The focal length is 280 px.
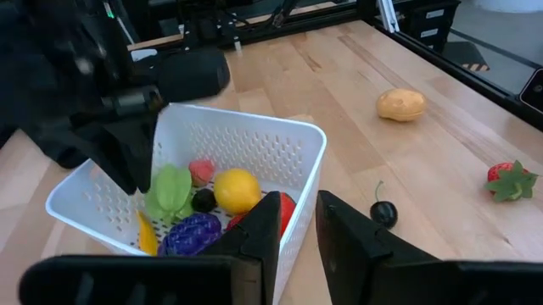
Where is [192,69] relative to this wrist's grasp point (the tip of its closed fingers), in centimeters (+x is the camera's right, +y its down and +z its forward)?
(-6.4, -7.5, 7.0)

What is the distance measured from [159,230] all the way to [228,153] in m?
0.105

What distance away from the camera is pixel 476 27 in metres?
2.588

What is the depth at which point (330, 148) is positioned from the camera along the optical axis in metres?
0.334

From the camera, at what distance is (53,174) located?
0.366 m

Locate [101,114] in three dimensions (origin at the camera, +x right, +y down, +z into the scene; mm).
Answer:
(-121, -29, 190)

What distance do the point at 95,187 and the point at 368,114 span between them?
0.329 meters

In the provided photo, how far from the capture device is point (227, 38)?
59.4 centimetres

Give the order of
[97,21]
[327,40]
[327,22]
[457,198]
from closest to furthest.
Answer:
1. [97,21]
2. [457,198]
3. [327,40]
4. [327,22]

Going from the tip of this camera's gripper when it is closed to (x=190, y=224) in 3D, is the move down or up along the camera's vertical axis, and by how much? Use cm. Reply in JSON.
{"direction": "down", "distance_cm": 3.7}

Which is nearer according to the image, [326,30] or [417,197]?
[417,197]

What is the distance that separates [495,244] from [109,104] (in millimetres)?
315

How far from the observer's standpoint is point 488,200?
0.836 feet

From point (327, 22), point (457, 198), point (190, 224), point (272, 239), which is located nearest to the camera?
point (272, 239)

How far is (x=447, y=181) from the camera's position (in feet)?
0.908

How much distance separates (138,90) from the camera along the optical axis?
0.617ft

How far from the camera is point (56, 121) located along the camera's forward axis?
18.5cm

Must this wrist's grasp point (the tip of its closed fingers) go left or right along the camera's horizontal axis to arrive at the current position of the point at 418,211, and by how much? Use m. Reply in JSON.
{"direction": "right", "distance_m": 0.125}

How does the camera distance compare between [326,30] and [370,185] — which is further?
[326,30]

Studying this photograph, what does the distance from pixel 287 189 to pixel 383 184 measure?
0.330 feet

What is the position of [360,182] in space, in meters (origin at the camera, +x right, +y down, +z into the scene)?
(0.091, 0.029, 0.290)

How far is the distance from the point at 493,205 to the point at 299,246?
0.601ft

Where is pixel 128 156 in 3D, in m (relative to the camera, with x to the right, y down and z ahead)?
(-0.118, 0.001, 0.221)

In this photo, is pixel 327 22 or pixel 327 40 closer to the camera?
pixel 327 40

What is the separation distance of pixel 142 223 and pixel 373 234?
25.4cm

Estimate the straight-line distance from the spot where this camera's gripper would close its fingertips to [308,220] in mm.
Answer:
136

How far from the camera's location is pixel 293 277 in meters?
0.226
